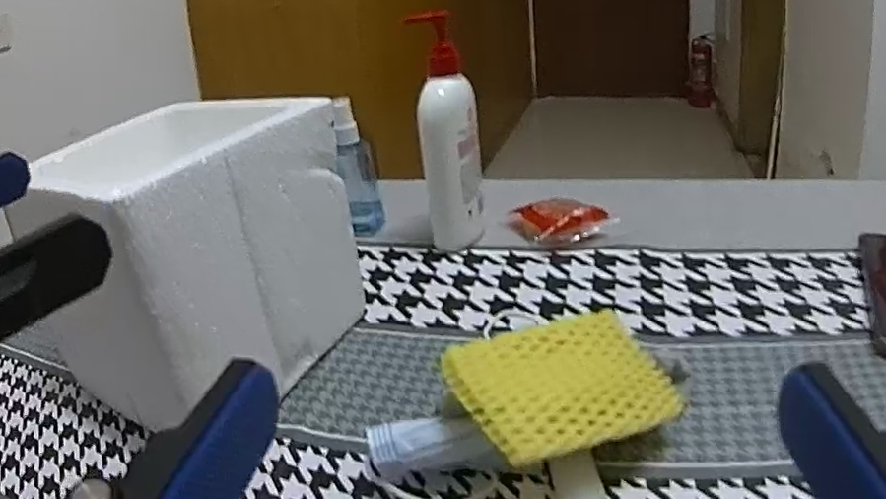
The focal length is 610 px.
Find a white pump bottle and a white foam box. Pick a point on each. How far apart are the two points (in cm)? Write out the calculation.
White pump bottle: at (452, 163), depth ~ 48.9 cm
White foam box: at (201, 242), depth ~ 27.3 cm
Difference across the image ~ 11.5 cm
Depth difference = 48.9 - 27.3 = 21.6 cm
Straight-line distance = sqrt(difference across the image**2 + depth difference**2) = sqrt(11.5**2 + 21.6**2) = 24.5 cm
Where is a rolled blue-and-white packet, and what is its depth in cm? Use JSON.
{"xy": [428, 444], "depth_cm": 26.2}
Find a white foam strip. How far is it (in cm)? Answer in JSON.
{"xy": [582, 493], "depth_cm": 26.0}
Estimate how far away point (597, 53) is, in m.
3.969
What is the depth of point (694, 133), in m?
3.269
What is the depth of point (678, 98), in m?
3.971
